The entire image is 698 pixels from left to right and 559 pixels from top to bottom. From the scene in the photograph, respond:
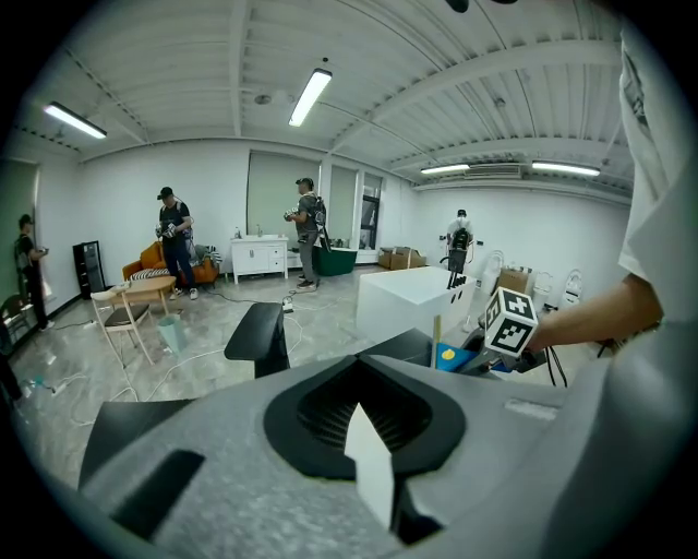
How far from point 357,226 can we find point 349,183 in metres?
1.117

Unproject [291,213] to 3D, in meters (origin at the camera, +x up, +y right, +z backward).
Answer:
(0.940, -0.913, -2.236)

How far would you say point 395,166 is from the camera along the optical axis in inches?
144.76

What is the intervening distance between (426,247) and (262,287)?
4671 mm

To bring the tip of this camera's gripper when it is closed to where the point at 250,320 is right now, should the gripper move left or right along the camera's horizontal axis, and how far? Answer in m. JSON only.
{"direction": "left", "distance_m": 0.121}

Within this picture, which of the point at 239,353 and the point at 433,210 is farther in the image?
the point at 433,210

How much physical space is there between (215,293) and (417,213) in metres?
5.687

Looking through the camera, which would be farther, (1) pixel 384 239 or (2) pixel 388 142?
(1) pixel 384 239

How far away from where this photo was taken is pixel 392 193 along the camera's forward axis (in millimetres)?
4472

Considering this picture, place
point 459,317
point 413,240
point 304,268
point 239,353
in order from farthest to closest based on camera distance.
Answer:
point 413,240, point 304,268, point 459,317, point 239,353

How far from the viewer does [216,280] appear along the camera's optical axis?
2644 millimetres

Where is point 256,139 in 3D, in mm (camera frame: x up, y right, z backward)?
(2586, -1817, -2268)

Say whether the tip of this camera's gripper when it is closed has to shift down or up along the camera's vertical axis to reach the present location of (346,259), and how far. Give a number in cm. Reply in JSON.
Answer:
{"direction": "up", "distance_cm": 45.6}

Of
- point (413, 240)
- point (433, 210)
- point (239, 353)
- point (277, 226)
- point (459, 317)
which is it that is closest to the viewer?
point (239, 353)

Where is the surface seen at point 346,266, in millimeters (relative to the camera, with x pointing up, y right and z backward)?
(239, -178, -3651)

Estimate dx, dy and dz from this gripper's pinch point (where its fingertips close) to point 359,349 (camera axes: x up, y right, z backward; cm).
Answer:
(-60.2, 3.8, -131.3)

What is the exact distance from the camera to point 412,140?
2539mm

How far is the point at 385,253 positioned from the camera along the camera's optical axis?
448.4 centimetres

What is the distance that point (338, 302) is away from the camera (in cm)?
229.9

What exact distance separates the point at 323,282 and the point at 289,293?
757 mm

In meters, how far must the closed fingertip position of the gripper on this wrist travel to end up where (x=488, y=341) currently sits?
0.231

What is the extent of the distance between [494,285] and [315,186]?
456.4 cm

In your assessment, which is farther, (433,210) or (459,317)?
(433,210)

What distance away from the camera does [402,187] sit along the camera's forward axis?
4583 millimetres

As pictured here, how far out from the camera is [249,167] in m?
2.627

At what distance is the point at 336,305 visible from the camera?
7.332ft

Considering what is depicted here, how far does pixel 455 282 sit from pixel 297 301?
196.9 centimetres
